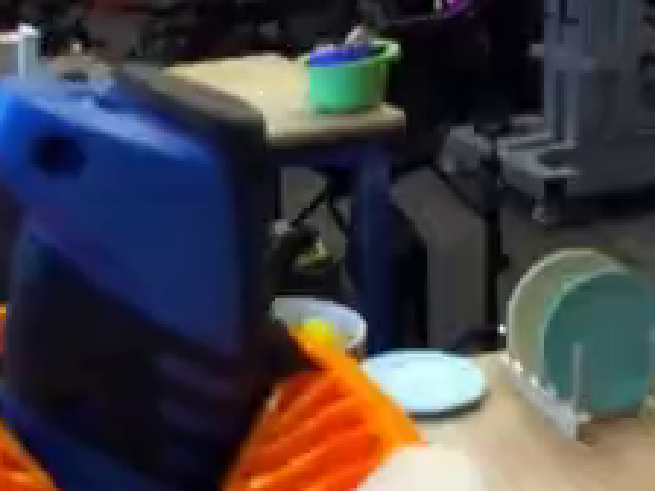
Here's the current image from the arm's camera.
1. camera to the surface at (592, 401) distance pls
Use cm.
89.0 centimetres
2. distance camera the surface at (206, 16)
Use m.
4.483 metres
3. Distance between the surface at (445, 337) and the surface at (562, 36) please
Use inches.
55.0 inches
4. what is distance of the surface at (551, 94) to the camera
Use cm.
380.4 centimetres
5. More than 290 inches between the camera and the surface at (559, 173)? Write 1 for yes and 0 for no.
0
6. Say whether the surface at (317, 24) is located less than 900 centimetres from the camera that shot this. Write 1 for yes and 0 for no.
1
